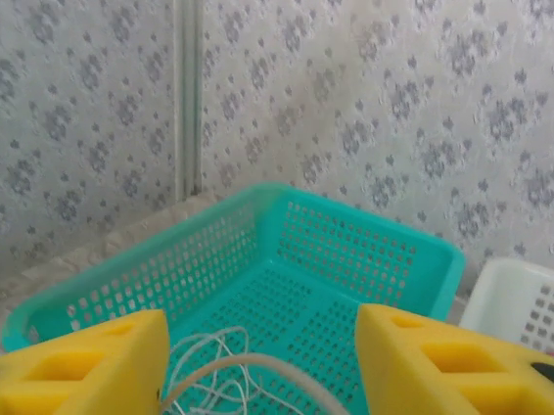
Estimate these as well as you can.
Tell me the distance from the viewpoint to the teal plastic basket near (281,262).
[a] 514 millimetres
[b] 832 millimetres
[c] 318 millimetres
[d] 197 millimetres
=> [a]
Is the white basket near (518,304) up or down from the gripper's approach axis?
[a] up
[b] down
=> [b]
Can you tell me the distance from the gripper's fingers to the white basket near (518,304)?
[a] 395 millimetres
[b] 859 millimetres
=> [a]
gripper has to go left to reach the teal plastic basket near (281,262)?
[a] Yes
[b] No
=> [b]
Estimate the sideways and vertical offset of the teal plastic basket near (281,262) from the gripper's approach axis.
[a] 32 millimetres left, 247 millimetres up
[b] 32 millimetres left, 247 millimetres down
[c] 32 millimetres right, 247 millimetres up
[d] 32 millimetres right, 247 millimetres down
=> [d]
